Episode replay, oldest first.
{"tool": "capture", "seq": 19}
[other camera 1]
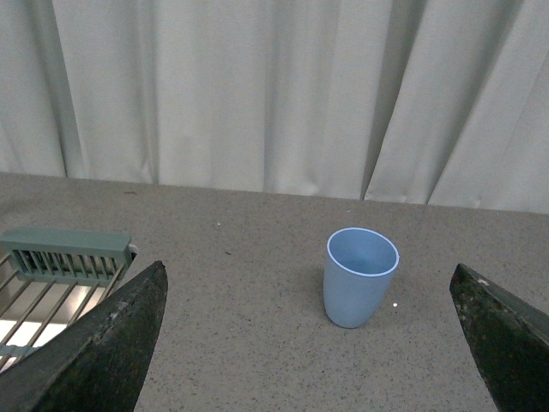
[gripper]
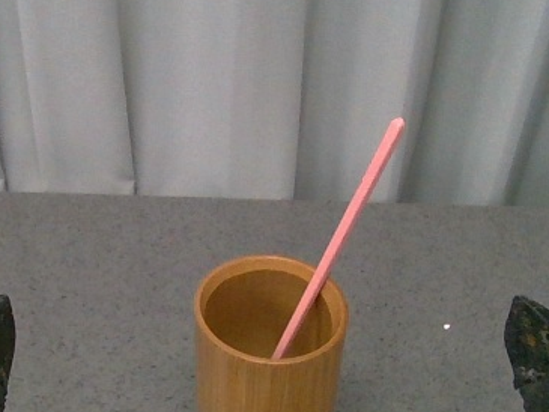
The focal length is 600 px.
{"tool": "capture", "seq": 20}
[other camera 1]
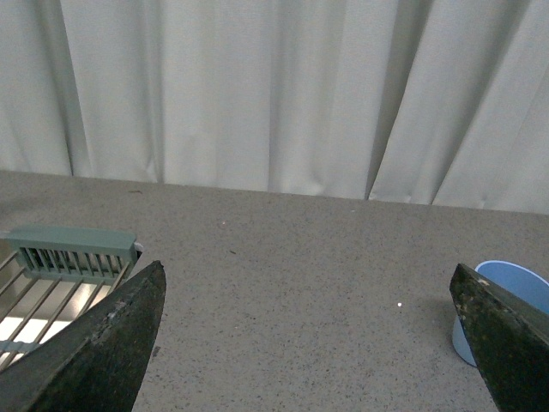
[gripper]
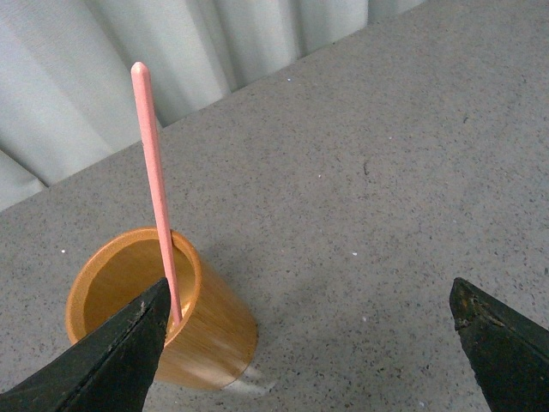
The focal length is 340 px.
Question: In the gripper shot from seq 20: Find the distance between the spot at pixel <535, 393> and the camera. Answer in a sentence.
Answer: The spot at pixel <535, 393> sits about 7.1 centimetres away.

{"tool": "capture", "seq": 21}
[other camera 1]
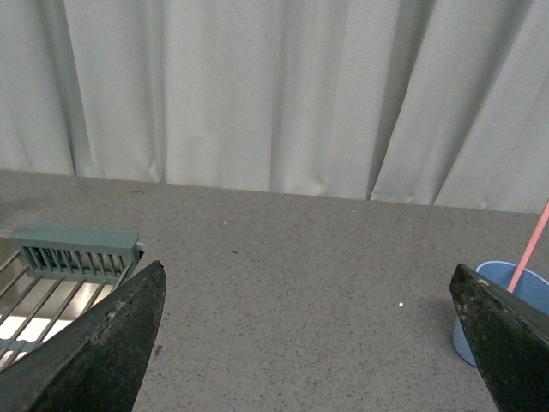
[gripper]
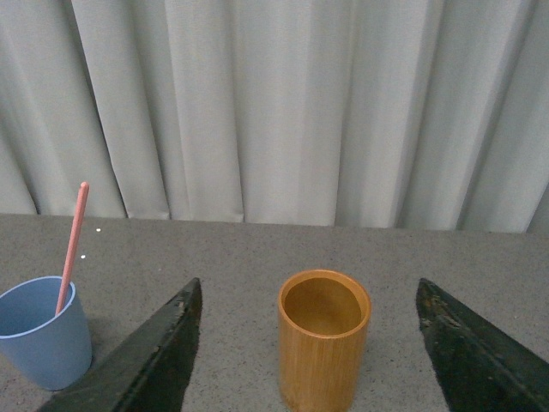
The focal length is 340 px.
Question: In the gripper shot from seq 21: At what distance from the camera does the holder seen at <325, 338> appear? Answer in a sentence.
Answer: The holder seen at <325, 338> sits about 28.8 centimetres away.

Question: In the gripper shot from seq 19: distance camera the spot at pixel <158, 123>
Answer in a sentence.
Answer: The spot at pixel <158, 123> sits about 60.8 centimetres away.

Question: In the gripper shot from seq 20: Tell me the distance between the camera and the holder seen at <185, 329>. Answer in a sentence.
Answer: It's about 17.5 centimetres away.

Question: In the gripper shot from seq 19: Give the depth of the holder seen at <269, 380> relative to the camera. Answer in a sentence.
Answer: The holder seen at <269, 380> sits about 29.8 centimetres away.

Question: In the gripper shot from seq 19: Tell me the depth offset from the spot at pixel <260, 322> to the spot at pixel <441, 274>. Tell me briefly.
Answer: 19.1 centimetres farther.

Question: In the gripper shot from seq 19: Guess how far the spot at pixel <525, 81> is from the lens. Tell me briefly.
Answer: 59.6 centimetres, roughly.

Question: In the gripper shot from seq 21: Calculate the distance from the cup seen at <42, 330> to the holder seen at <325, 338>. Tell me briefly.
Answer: Approximately 26.1 centimetres.

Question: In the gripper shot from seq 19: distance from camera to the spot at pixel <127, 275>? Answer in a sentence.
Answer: It's 52.4 centimetres away.

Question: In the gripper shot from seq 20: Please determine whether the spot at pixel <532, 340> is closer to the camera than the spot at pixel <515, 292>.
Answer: Yes

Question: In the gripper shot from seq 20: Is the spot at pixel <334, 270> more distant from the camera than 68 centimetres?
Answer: No

